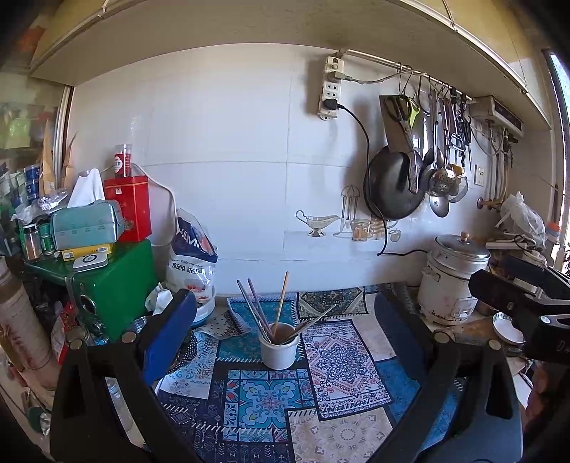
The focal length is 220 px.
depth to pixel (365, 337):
57.3 cm
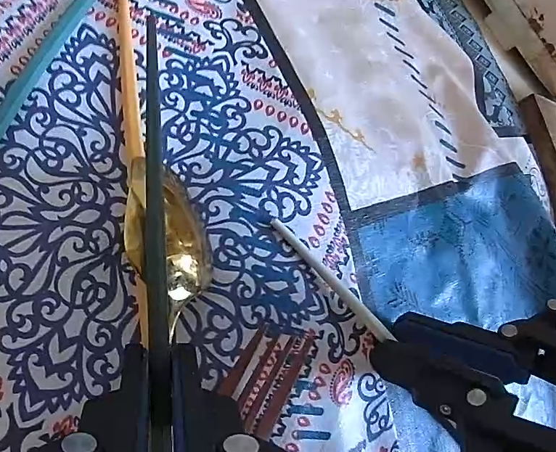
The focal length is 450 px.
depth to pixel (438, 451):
18.3 cm
